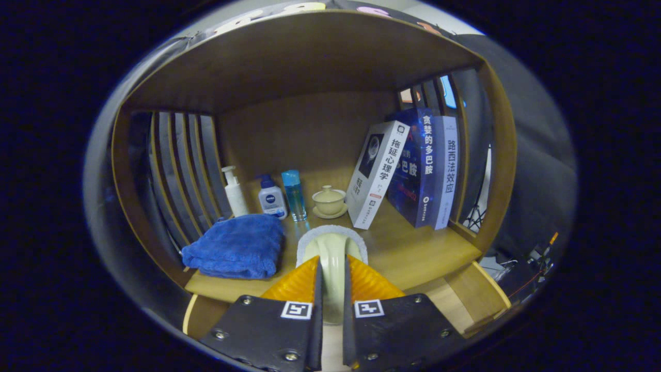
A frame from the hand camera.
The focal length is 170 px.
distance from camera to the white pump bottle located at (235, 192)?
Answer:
Roughly 37.3cm from the viewpoint.
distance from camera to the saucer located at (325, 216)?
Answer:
Roughly 39.8cm from the viewpoint.
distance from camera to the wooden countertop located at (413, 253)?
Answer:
Roughly 25.0cm from the viewpoint.
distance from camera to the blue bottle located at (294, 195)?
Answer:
Roughly 38.9cm from the viewpoint.
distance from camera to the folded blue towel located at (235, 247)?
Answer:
Roughly 22.5cm from the viewpoint.
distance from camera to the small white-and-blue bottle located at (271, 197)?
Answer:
Roughly 39.8cm from the viewpoint.
